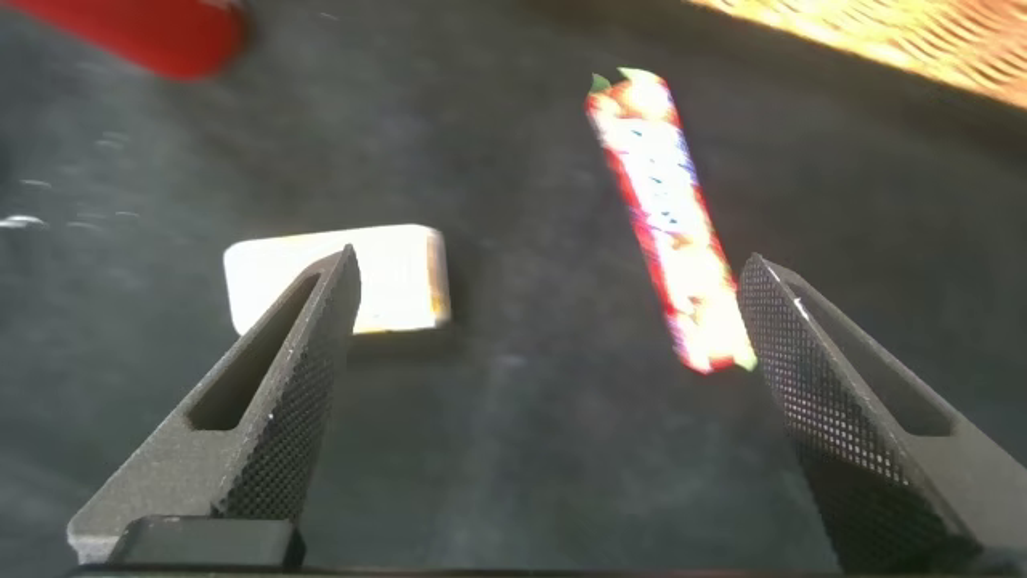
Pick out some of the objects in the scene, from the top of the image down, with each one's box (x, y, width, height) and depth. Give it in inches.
red plastic object: [6, 0, 238, 80], 8.3 in
white rectangular box: [223, 225, 228, 109], 8.0 in

